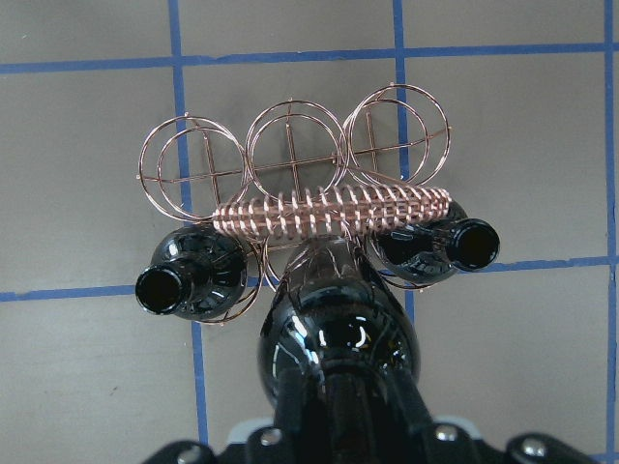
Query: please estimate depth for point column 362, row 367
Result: 15.9 centimeters.
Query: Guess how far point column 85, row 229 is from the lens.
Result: 47.7 centimeters.
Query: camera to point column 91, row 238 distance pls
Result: 47.8 centimeters.
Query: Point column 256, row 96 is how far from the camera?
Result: 47.5 centimeters.
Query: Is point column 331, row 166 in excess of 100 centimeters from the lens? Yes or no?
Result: No.
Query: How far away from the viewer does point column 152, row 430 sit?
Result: 50.0 centimeters.
